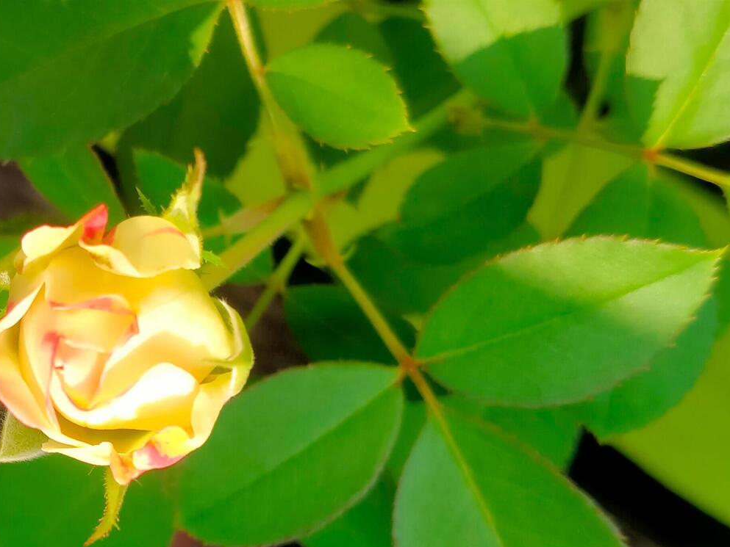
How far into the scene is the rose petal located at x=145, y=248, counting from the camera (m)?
0.152

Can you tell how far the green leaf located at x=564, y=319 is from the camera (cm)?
19.0

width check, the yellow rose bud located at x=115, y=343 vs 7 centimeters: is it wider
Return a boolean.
false

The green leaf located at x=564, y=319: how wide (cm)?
2.6

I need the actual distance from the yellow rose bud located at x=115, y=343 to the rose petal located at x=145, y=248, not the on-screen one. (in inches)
0.5

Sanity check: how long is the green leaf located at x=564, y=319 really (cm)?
5.2

